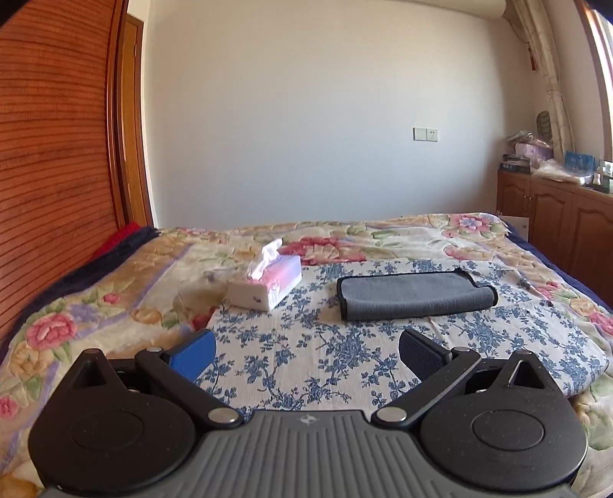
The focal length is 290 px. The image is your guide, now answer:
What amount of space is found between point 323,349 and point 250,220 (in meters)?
1.631

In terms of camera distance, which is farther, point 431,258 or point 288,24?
point 288,24

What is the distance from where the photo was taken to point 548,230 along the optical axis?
119.2 centimetres

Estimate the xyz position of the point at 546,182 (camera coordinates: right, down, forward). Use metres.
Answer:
(1.344, -0.469, 1.144)

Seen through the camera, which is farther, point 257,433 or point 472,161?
point 472,161

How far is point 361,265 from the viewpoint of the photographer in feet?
2.303

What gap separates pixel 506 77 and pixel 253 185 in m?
2.082

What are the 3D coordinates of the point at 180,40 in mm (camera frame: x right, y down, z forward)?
(-931, -1620, 1408)

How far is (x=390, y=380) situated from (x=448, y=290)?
0.279 m

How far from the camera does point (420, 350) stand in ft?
0.379

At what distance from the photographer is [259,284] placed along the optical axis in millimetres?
505

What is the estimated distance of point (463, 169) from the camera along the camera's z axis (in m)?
1.693

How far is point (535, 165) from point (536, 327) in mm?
1546

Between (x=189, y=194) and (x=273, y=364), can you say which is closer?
(x=273, y=364)

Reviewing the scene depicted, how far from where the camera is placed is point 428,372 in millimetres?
107

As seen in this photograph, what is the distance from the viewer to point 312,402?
303 mm

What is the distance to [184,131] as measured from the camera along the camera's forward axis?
1.684 m
